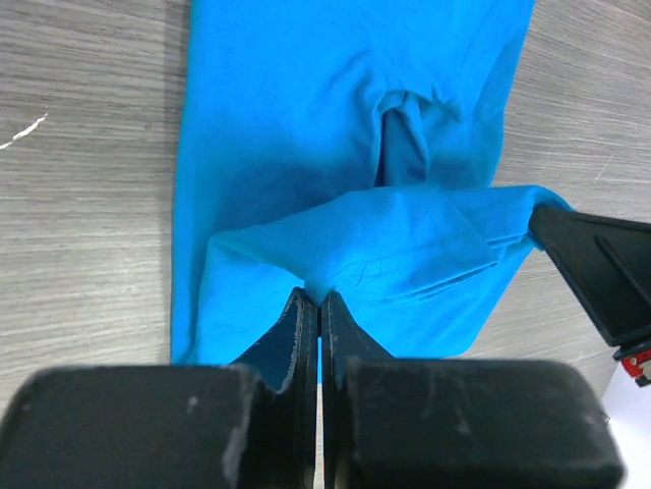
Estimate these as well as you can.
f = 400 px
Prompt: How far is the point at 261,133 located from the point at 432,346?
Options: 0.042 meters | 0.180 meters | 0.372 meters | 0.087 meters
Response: 0.180 meters

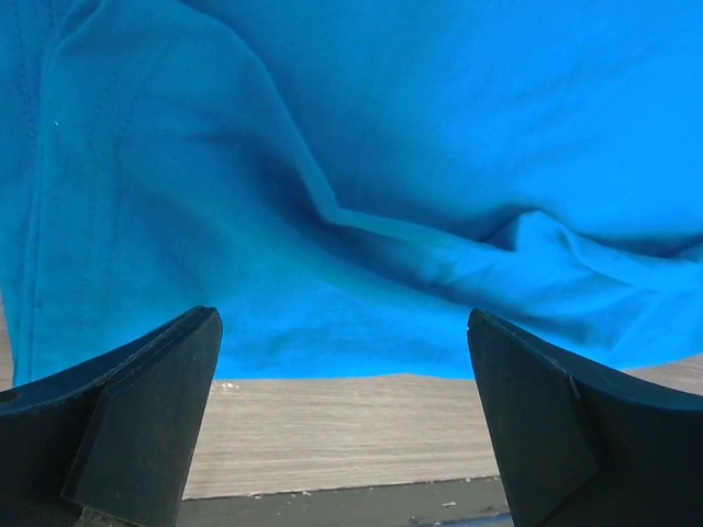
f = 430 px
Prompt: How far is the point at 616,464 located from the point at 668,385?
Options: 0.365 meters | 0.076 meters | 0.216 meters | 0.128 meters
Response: 0.365 meters

